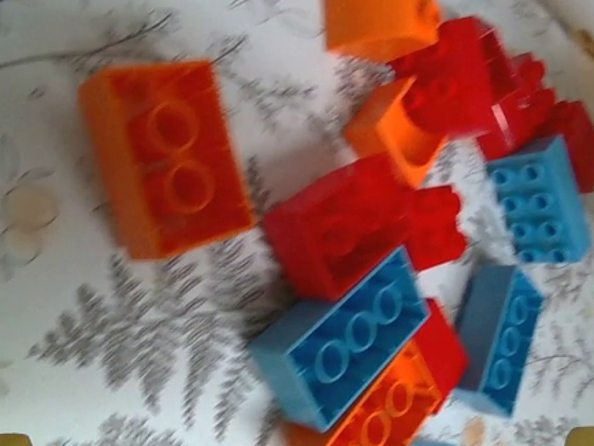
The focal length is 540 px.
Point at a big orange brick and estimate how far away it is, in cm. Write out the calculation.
Location: (166, 156)
Edge pixels: (140, 65), (192, 248)
Apparent span = √((192 − 140)² + (248 − 65)²) = 190 px
True span ≈ 4.7 cm
Depth = focal length × true span ÷ apparent span = 540 × 4.7 ÷ 190 = 13.4 cm
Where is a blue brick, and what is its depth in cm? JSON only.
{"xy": [340, 339], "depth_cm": 17.8}
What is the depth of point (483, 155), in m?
0.268
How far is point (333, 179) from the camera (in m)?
0.180
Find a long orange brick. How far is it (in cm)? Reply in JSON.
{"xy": [375, 434], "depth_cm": 18.9}
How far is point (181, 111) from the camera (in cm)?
14.0
